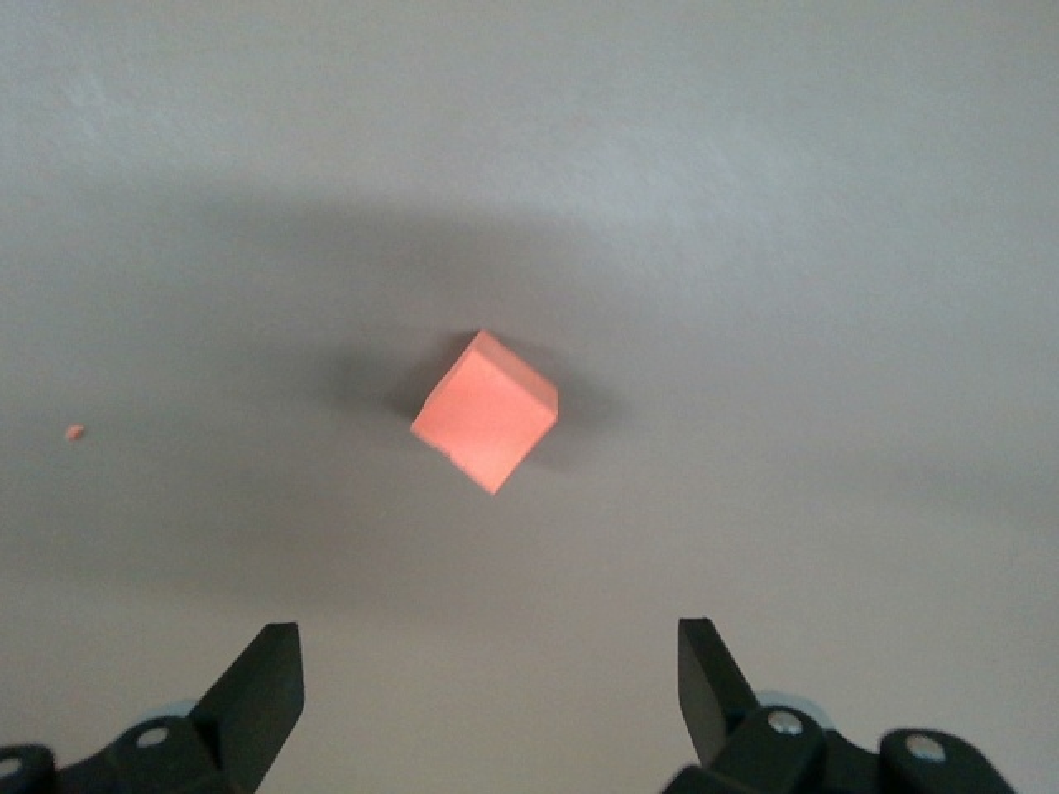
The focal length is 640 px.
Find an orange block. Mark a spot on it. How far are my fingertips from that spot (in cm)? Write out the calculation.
Where the fingertips would meet: pixel (491, 632), depth ≈ 16.4 cm
Orange block: pixel (490, 409), depth ≈ 36.1 cm
Forward = object depth − fingertip depth = 36.1 − 16.4 = 19.7 cm
Right of the fingertips ≈ -1.3 cm
Down from the fingertips ≈ -5.4 cm
Distance = √(forward² + right² + down²) = √(19.7² + (-1.3)² + (-5.4)²) = 20.5 cm
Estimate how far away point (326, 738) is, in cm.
51.0
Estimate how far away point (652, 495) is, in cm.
43.8
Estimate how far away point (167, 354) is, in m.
0.421
